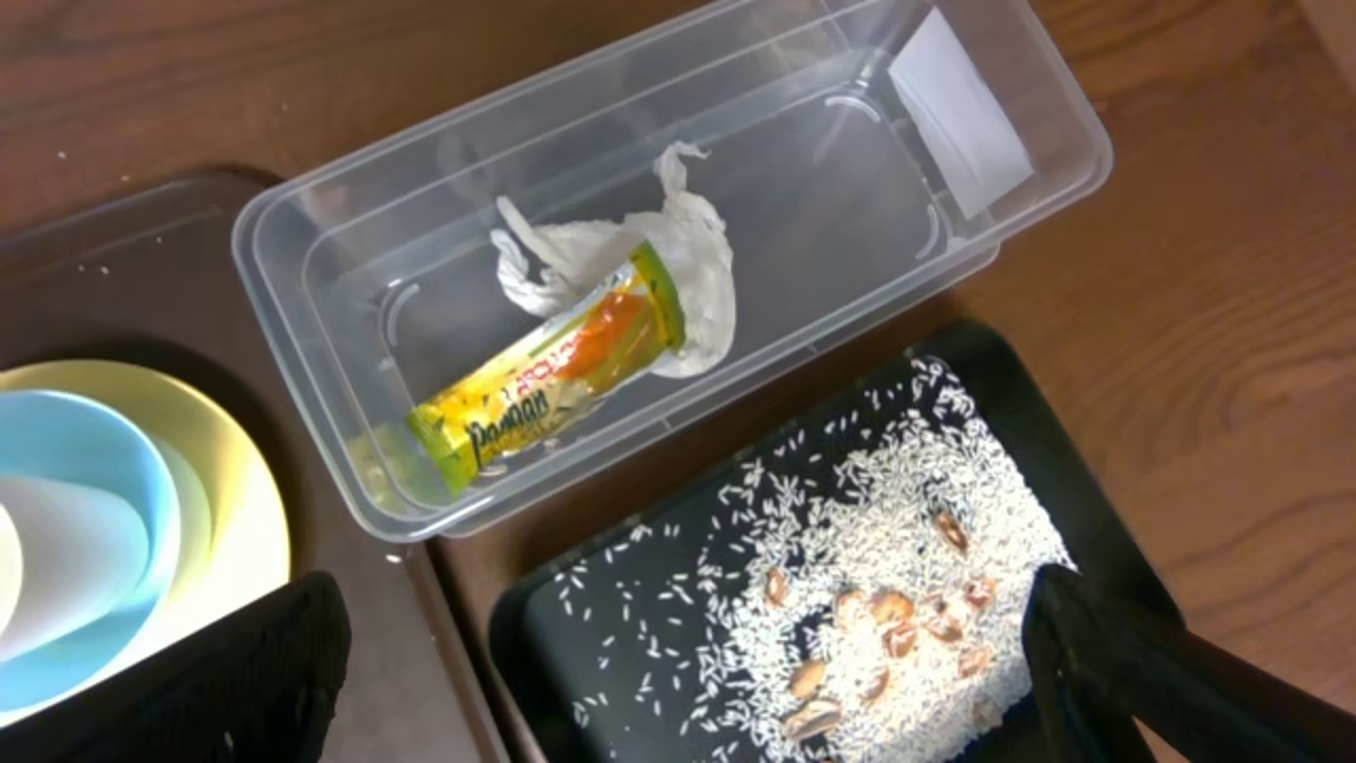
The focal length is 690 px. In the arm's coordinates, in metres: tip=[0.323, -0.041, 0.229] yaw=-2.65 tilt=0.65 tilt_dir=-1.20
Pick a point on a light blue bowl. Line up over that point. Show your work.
Light blue bowl: at (68, 437)
Where the gripper would land: (627, 560)
Error right in the image ≈ -0.222 m
Error up in the image ≈ 0.046 m
Image right, in the arm's axes = (cos(yaw), sin(yaw)) = (cos(-2.65), sin(-2.65)) = (-0.882, -0.472)
Image up, in the arm's axes = (-sin(yaw), cos(yaw)) = (0.472, -0.882)
Move = error right * image right + error up * image up = -0.222 * (-0.882, -0.472) + 0.046 * (0.472, -0.882) = (0.218, 0.064) m
Goal = tip + move = (0.323, -0.041) + (0.218, 0.064) = (0.541, 0.023) m
Distance to move = sqrt(0.218^2 + 0.064^2) = 0.227 m
Lined up before the move (within 0.02 m)? 0.227 >= 0.02, so no
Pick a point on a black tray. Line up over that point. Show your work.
Black tray: at (539, 655)
Where the gripper would land: (627, 560)
Error right in the image ≈ -0.040 m
Error up in the image ≈ -0.043 m
Image right, in the arm's axes = (cos(yaw), sin(yaw)) = (cos(-2.65), sin(-2.65)) = (-0.882, -0.472)
Image up, in the arm's axes = (-sin(yaw), cos(yaw)) = (0.472, -0.882)
Move = error right * image right + error up * image up = -0.040 * (-0.882, -0.472) + (-0.043) * (0.472, -0.882) = (0.015, 0.057) m
Goal = tip + move = (0.323, -0.041) + (0.015, 0.057) = (0.338, 0.016) m
Distance to move = sqrt(0.015^2 + 0.057^2) = 0.059 m
Lined up before the move (within 0.02 m)? 0.059 >= 0.02, so no
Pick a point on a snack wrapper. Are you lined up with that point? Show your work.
Snack wrapper: at (534, 391)
Where the gripper would land: (627, 560)
Error right in the image ≈ -0.044 m
Error up in the image ≈ 0.074 m
Image right, in the arm's axes = (cos(yaw), sin(yaw)) = (cos(-2.65), sin(-2.65)) = (-0.882, -0.472)
Image up, in the arm's axes = (-sin(yaw), cos(yaw)) = (0.472, -0.882)
Move = error right * image right + error up * image up = -0.044 * (-0.882, -0.472) + 0.074 * (0.472, -0.882) = (0.074, -0.044) m
Goal = tip + move = (0.323, -0.041) + (0.074, -0.044) = (0.397, -0.085) m
Distance to move = sqrt(0.074^2 + (-0.044)^2) = 0.086 m
Lined up (within 0.02 m)? 0.086 >= 0.02, so no
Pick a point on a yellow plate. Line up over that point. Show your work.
Yellow plate: at (185, 422)
Where the gripper would land: (627, 560)
Error right in the image ≈ -0.195 m
Error up in the image ≈ 0.057 m
Image right, in the arm's axes = (cos(yaw), sin(yaw)) = (cos(-2.65), sin(-2.65)) = (-0.882, -0.472)
Image up, in the arm's axes = (-sin(yaw), cos(yaw)) = (0.472, -0.882)
Move = error right * image right + error up * image up = -0.195 * (-0.882, -0.472) + 0.057 * (0.472, -0.882) = (0.199, 0.042) m
Goal = tip + move = (0.323, -0.041) + (0.199, 0.042) = (0.522, 0.001) m
Distance to move = sqrt(0.199^2 + 0.042^2) = 0.203 m
Lined up before the move (within 0.02 m)? 0.203 >= 0.02, so no
